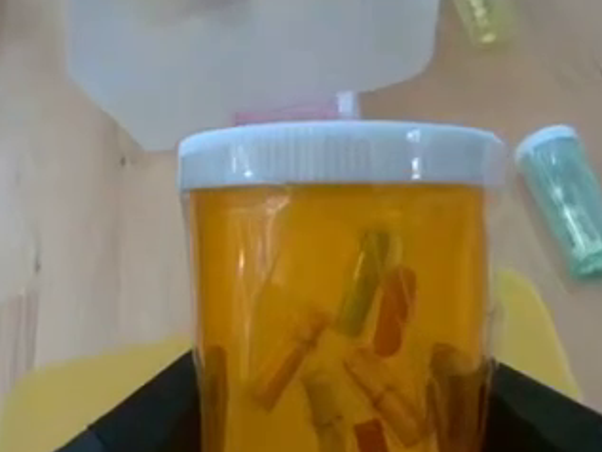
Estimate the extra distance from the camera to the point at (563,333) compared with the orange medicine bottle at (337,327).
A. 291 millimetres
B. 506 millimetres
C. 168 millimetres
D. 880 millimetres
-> C
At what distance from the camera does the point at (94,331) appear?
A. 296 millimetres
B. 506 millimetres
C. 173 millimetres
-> A
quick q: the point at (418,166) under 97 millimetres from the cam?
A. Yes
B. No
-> A
